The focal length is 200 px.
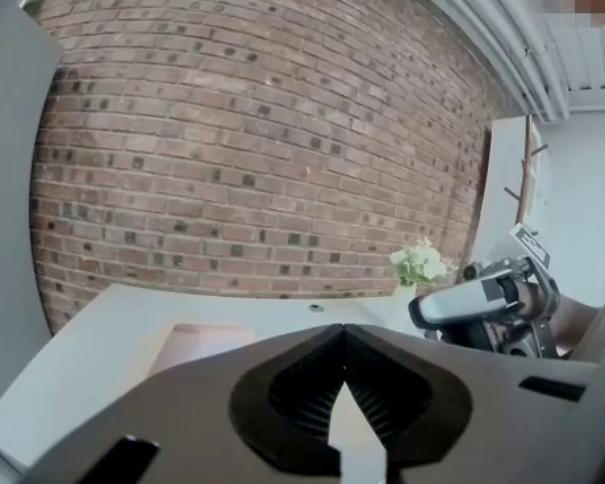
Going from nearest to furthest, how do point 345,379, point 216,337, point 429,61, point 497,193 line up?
point 345,379
point 216,337
point 429,61
point 497,193

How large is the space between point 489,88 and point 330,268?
1.792 meters

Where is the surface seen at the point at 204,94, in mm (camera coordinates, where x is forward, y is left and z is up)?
(528, 335, 458)

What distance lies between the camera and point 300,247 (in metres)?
0.743

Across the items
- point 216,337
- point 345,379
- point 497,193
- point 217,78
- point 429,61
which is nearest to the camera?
point 345,379

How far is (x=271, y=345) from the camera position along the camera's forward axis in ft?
0.295

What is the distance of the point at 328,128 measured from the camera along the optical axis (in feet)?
2.152

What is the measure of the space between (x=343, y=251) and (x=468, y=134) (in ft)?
3.596

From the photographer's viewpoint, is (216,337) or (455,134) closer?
(216,337)

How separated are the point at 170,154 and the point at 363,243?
0.778 meters

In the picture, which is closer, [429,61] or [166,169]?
[166,169]

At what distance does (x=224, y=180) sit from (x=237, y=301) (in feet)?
1.330

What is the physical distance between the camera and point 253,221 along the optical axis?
67.6 centimetres

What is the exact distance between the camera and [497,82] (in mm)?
835

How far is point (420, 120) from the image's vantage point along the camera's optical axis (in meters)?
0.740

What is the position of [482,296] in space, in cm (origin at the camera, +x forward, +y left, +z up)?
(11.3, -13.6, -4.6)

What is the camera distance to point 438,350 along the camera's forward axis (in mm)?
67

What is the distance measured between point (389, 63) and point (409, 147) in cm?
41.1

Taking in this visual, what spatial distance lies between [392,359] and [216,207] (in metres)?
0.666

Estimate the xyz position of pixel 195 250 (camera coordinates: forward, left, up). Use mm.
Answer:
(649, 358, -31)

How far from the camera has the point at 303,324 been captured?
617 millimetres

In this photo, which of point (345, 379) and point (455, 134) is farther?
point (455, 134)

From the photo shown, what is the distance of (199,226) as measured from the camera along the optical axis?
635mm
